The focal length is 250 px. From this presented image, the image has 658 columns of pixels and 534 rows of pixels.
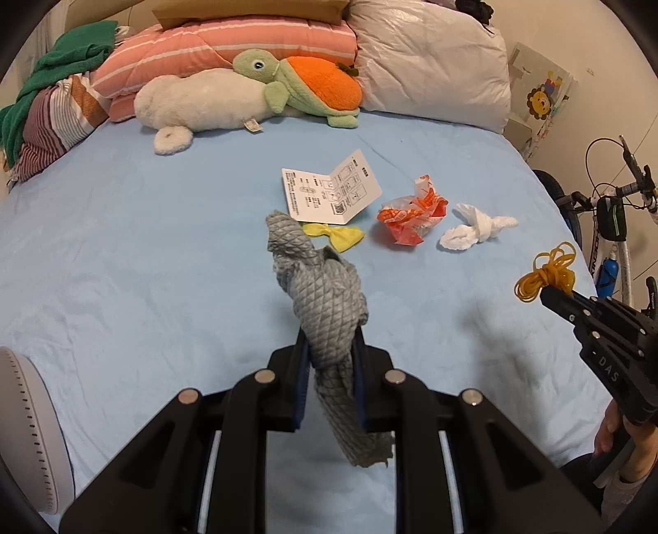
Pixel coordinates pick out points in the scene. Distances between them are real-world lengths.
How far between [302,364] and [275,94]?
42.1cm

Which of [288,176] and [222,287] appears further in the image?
[288,176]

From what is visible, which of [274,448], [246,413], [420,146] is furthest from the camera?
[420,146]

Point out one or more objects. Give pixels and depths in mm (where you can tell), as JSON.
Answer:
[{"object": "blue bed sheet", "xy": [144, 247], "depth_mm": 241}, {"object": "grey bin", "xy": [25, 431]}, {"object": "bicycle", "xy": [613, 230]}, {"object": "knotted grey cloth", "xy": [321, 288], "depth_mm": 104}]

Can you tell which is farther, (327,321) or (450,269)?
(450,269)

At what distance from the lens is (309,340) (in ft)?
0.331

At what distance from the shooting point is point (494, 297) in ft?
0.905

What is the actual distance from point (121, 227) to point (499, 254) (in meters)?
0.534

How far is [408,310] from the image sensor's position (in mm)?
252

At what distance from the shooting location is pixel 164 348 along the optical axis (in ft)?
0.637

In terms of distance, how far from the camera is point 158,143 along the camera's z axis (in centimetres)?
30.8

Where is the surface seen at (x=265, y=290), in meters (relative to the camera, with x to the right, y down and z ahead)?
(-0.064, 0.023, 0.240)

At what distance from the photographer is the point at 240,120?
0.346 m

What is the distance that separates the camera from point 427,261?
0.939ft

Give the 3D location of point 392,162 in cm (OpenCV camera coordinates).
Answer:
(9.8, -16.5, 36.7)

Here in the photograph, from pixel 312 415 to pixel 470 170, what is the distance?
0.475 meters

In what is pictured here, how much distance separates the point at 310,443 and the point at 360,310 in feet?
0.502

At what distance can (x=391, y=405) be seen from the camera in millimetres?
70
